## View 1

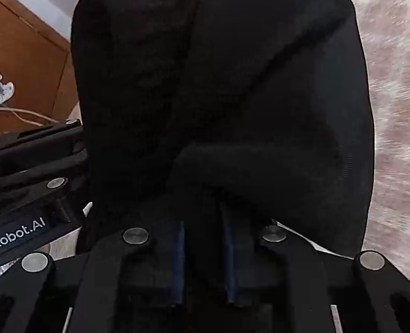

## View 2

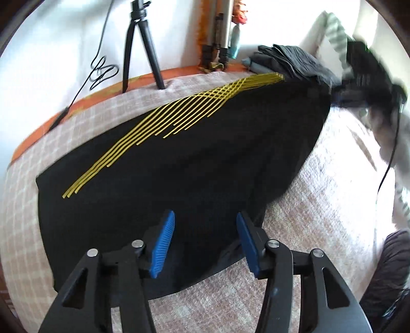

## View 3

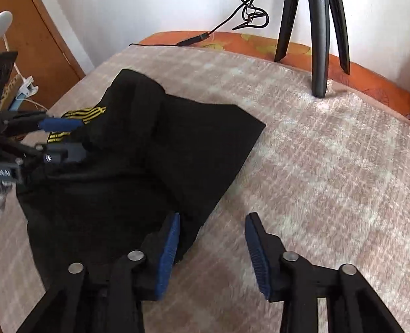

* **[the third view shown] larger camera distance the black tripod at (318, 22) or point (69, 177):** Point (69, 177).
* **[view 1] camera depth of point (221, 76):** 10.4 cm.
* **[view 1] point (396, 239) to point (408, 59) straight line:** 11.2 cm.
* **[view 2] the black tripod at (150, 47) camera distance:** 20.5 cm.
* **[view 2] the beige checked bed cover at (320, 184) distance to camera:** 17.9 cm.
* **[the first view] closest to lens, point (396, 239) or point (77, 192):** Point (77, 192).
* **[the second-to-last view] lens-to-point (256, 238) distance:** 8.1 cm.
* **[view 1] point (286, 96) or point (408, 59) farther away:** Point (408, 59).
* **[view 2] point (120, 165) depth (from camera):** 16.8 cm.
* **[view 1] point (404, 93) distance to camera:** 16.7 cm.
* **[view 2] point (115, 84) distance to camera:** 30.4 cm.
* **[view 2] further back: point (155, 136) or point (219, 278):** Point (155, 136).
